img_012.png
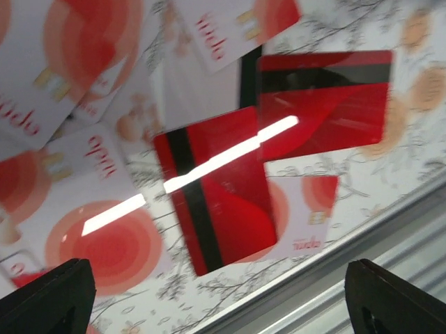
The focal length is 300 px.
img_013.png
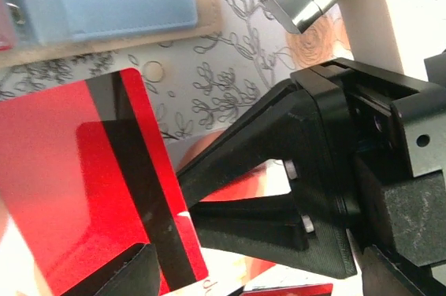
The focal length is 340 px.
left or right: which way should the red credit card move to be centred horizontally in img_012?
left
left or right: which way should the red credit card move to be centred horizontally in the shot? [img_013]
right
